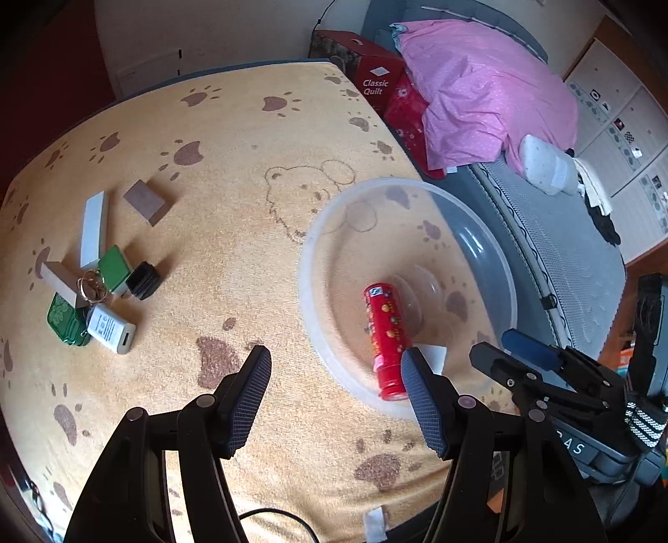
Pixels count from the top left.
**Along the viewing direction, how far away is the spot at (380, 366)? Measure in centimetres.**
17.5 centimetres.

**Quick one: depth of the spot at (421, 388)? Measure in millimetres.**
It's 85 millimetres away.

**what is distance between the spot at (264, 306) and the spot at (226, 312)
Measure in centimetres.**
Around 3.3 centimetres, point to point.

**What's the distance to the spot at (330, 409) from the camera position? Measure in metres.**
Roughly 0.193 metres from the viewpoint.

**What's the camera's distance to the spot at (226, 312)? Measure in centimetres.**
Looks like 20.0 centimetres.

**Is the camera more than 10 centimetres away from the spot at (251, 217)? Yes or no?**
Yes.

